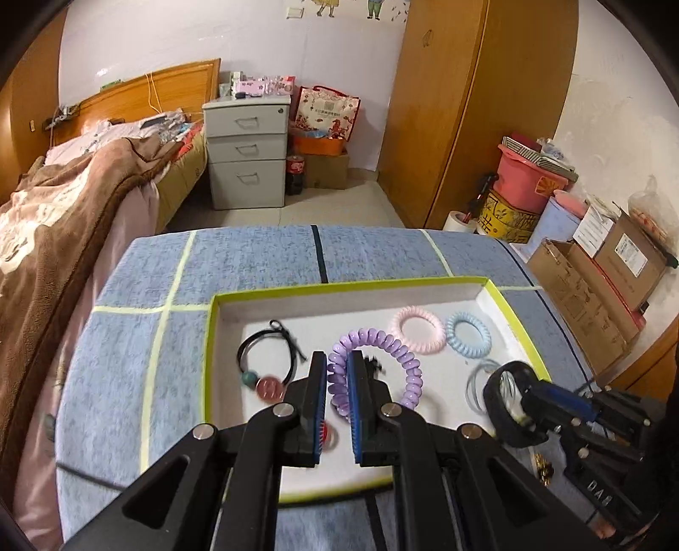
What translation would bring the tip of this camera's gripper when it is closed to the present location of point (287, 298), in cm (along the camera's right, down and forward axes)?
(-3.9, -2.9, 7.9)

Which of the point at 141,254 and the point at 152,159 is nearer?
the point at 141,254

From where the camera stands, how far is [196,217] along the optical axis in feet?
3.782

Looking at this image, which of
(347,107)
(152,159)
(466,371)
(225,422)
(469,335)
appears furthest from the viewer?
(347,107)

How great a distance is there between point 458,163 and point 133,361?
1095 millimetres

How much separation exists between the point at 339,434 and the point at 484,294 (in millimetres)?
212

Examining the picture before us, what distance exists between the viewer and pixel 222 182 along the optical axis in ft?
3.618

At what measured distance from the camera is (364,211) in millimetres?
1370

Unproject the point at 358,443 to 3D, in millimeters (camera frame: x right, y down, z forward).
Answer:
(7, 44, 66)

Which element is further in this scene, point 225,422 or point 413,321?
point 413,321

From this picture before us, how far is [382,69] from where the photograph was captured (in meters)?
1.121

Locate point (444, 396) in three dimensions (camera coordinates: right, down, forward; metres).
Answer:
(0.088, 0.085, 0.186)

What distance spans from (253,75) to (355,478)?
171.4 centimetres

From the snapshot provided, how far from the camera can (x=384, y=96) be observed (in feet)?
4.131

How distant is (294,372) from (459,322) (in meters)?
0.166

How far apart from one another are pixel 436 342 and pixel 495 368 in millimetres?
67

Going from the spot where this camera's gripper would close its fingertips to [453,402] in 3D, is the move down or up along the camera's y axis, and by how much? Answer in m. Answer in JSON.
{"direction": "down", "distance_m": 0.055}

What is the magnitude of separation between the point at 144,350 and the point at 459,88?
1.104 meters

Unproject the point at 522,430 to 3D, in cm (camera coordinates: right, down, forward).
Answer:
(12.0, 8.9, 11.7)

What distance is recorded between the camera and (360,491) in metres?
0.133

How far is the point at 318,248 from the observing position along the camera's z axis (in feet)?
0.951

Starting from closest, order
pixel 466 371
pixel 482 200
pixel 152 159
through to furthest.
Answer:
pixel 466 371 → pixel 152 159 → pixel 482 200

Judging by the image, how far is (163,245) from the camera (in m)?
0.264

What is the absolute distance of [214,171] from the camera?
1.051m

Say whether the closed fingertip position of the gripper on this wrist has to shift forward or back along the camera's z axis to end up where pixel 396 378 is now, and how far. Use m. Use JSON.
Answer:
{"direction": "forward", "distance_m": 0.064}

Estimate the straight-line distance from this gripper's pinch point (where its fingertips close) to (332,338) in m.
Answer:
0.083
